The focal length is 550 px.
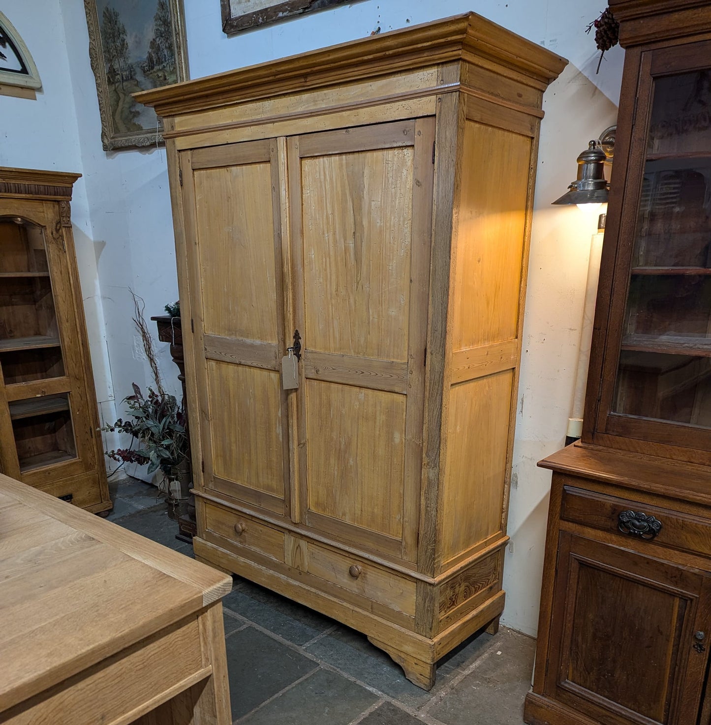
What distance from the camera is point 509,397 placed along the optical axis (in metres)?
2.04

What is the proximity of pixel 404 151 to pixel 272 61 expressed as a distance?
545mm

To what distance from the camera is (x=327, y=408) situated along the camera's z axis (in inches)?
78.7

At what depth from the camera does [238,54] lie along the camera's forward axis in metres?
2.63

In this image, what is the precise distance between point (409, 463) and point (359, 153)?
3.35 feet

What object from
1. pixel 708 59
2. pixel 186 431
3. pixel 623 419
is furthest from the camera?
pixel 186 431

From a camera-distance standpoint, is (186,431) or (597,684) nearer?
(597,684)

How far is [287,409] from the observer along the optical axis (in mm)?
2109

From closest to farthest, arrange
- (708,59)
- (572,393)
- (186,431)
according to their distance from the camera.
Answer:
1. (708,59)
2. (572,393)
3. (186,431)

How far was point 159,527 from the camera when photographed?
312 centimetres

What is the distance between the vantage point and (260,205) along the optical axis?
203 cm

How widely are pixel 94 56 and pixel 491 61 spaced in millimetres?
2620

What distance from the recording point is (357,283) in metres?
1.83

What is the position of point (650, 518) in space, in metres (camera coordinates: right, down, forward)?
(0.77, 0.41, 1.43)

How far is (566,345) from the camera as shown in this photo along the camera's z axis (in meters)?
1.98

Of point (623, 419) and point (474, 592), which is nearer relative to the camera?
point (623, 419)

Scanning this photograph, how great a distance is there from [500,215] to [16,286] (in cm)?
268

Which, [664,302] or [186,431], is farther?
[186,431]

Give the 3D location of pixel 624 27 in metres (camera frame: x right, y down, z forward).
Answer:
(0.70, -0.87, 1.43)

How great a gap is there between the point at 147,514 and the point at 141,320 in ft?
3.91

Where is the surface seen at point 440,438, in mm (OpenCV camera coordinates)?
(269, 242, 1737)

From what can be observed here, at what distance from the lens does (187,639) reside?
104cm

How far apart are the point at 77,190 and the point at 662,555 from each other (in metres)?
3.66
